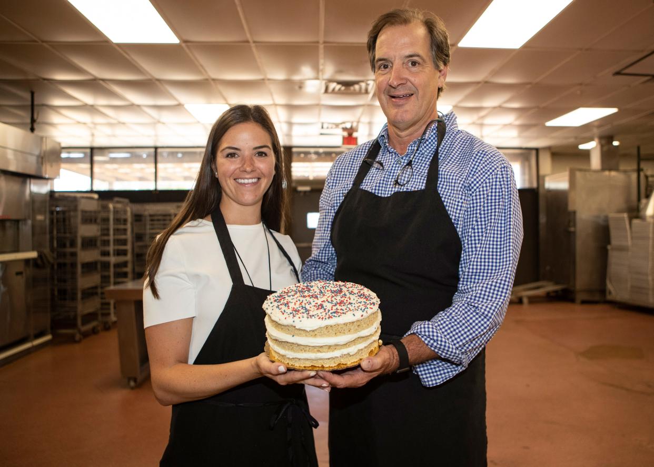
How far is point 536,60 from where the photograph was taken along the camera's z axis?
514cm

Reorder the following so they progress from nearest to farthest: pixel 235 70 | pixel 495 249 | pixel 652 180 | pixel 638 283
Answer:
pixel 495 249
pixel 235 70
pixel 638 283
pixel 652 180

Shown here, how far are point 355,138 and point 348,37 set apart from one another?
13.5 ft

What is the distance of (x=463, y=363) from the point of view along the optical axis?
1360 mm

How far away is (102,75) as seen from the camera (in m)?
5.52

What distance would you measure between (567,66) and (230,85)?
14.4 feet

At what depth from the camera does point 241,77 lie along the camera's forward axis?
18.6 feet

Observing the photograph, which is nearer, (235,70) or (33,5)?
(33,5)

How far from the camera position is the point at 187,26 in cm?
429

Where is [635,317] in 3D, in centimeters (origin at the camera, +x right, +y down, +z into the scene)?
(525, 143, 729)

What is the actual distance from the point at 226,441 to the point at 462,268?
0.96 metres

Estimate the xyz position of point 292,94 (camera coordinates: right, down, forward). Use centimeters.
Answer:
(-51, -205, 634)

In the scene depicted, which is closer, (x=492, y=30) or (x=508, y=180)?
(x=508, y=180)

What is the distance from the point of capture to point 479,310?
52.5 inches

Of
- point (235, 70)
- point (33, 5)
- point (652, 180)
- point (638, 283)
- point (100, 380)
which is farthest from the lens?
point (652, 180)

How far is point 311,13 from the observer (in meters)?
4.05

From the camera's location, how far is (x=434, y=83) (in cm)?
157

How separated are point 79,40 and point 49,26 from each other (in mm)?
339

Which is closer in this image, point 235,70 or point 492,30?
point 492,30

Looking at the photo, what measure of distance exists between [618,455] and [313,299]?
2.98m

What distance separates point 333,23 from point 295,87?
1881mm

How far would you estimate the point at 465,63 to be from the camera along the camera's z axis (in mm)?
5234

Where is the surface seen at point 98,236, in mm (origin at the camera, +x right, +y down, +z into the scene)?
(-3583, 41, 6734)
